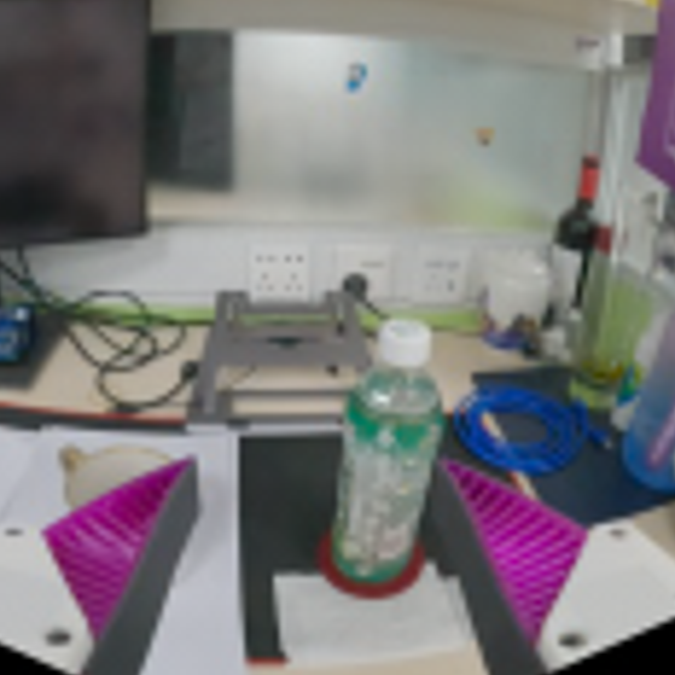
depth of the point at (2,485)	394 millimeters
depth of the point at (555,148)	688 millimeters
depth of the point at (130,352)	639 millimeters
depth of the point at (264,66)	593 millimeters
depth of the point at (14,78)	441 millimeters
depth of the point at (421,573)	380 millimeters
